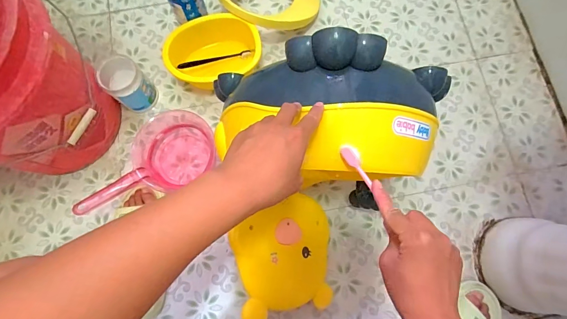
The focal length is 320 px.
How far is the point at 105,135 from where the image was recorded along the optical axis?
70.3 cm

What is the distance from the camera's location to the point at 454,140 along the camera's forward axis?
2.494 ft

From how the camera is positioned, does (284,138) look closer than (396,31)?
Yes

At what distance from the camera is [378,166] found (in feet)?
1.32

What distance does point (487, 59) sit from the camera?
2.693 ft

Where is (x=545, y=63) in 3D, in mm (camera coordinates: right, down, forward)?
(686, -251, 825)

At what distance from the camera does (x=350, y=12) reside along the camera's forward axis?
842mm

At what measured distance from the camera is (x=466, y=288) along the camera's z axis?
2.129ft

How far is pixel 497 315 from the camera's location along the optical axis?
64.4cm

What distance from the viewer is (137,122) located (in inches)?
29.32

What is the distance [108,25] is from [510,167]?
3.464 ft

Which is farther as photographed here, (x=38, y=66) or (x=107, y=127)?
(x=107, y=127)

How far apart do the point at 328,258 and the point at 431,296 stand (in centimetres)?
42.6

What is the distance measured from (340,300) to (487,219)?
0.38m

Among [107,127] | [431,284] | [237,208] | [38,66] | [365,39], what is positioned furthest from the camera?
[107,127]

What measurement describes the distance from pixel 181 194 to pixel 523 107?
2.908 ft

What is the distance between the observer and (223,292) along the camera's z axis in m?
0.67

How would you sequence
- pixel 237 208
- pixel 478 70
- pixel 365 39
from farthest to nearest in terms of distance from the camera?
pixel 478 70 > pixel 365 39 > pixel 237 208

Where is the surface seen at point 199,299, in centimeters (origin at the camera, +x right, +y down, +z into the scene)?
(-17.7, 29.5, 66.7)

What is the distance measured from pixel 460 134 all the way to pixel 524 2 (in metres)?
0.44

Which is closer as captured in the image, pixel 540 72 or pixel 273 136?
pixel 273 136

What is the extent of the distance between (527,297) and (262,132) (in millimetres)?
599

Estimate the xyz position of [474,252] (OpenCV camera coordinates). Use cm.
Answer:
(42.3, 20.6, 70.1)
